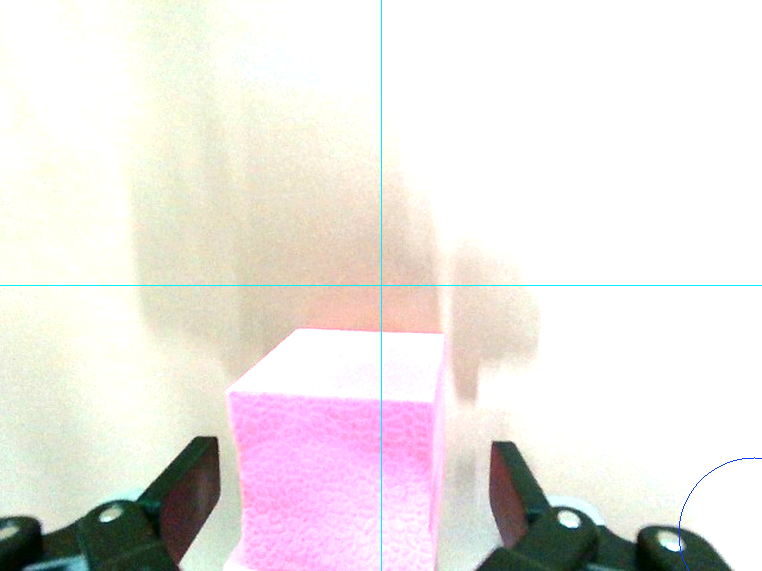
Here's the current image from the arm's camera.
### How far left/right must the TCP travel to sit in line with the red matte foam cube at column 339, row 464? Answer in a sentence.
It's 0.2 cm to the left.

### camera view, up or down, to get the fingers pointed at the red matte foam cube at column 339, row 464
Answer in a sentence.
The answer is up.

